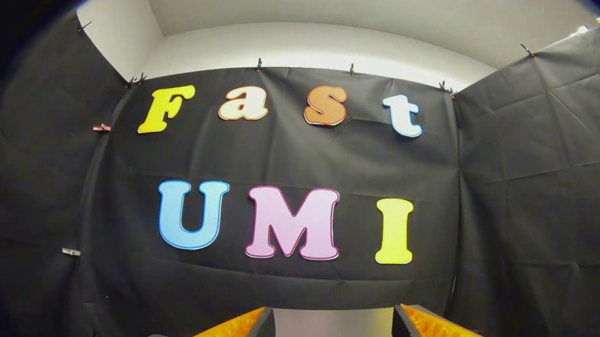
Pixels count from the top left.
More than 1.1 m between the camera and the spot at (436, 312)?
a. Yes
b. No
b
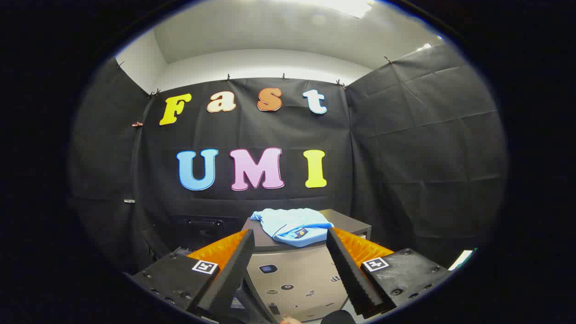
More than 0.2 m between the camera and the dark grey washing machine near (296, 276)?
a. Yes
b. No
a
